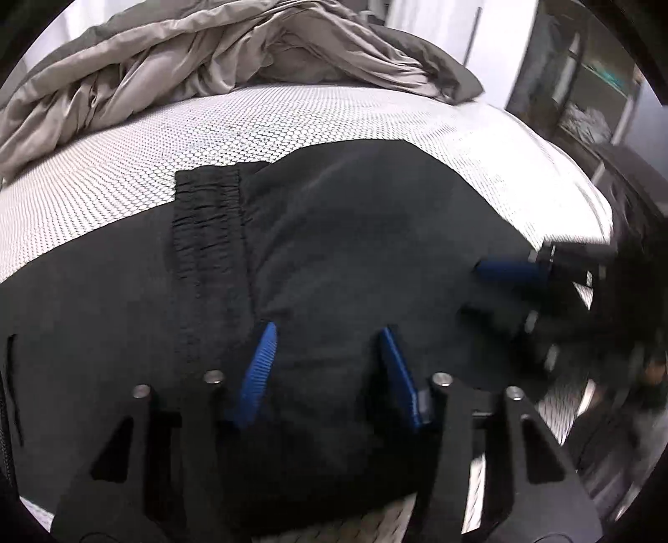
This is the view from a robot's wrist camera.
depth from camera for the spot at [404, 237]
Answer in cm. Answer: ~18.2 cm
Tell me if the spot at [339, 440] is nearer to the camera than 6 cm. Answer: no
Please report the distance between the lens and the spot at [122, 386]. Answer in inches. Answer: ~3.9 in
